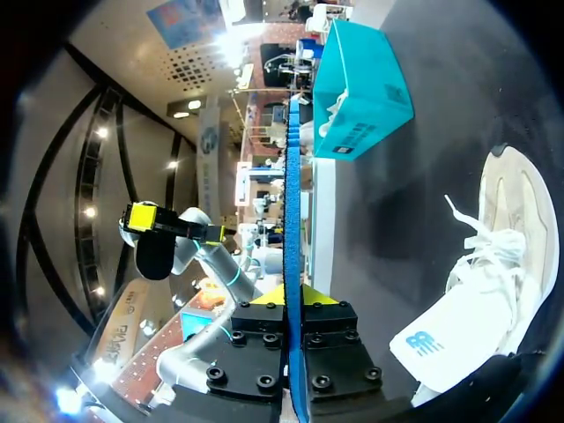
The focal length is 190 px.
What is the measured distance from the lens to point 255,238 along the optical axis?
64.54 inches

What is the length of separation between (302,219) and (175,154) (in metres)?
6.856

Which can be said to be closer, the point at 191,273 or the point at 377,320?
the point at 377,320

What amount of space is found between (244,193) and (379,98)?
20.032 ft

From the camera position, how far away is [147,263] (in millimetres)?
199

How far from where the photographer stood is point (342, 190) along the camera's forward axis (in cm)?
73.8

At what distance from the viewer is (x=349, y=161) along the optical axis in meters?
0.653

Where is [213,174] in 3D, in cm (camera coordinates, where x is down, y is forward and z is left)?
(-155.6, 631.7, 300.9)

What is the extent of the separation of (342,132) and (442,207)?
278 millimetres

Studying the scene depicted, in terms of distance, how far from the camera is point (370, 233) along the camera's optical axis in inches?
18.89

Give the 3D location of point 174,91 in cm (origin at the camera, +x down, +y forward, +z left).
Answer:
(-421.8, 415.4, 405.0)

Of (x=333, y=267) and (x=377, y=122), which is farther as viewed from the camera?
(x=333, y=267)

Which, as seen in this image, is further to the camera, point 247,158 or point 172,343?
point 247,158

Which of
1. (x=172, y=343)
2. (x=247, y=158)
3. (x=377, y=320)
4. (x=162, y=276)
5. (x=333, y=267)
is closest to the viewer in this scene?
(x=162, y=276)

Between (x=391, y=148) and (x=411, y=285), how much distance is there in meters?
0.296

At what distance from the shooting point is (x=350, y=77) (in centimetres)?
24.5

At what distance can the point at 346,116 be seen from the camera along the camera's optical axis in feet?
1.044

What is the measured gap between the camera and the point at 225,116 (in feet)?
18.027

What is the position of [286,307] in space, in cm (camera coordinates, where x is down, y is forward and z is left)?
(4.4, 8.2, 0.4)

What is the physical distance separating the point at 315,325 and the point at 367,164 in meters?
0.512

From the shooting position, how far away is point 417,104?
0.244 meters

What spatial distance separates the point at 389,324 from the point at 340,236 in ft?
1.505

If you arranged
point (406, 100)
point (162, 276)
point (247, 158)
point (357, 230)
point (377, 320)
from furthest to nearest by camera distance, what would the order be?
1. point (247, 158)
2. point (357, 230)
3. point (377, 320)
4. point (406, 100)
5. point (162, 276)
